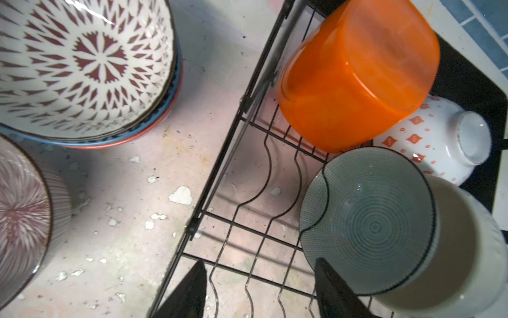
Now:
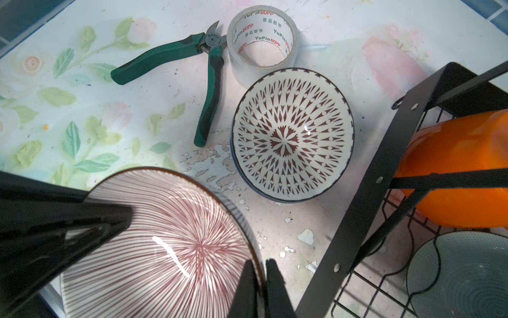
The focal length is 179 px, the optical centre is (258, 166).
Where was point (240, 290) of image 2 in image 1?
on the gripper
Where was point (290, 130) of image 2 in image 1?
[108, 40]
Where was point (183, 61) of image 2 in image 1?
out of view
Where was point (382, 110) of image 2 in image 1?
[266, 28]
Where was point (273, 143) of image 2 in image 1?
[81, 62]
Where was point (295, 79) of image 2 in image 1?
out of view
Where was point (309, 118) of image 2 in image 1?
[131, 16]
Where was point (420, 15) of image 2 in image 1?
out of view
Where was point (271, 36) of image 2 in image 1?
out of view
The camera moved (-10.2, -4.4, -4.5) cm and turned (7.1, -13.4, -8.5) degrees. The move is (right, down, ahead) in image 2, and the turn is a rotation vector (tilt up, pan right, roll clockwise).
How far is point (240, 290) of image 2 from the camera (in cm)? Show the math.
In image 1: it moves with the camera, so can't triangulate
Depth ≈ 7.2 cm
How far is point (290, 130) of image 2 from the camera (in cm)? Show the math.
In image 1: (108, 40)
Lens distortion: small, but non-square pixels can throw off triangulation
Depth ≈ 21.0 cm
